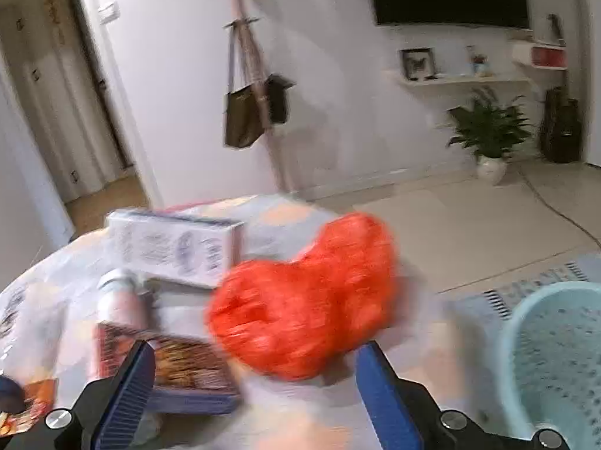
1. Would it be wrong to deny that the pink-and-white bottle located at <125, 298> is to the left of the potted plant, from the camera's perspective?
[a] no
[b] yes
b
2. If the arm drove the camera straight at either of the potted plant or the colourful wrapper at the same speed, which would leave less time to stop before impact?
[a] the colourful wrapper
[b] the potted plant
a
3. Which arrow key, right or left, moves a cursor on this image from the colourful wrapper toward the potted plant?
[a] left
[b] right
b
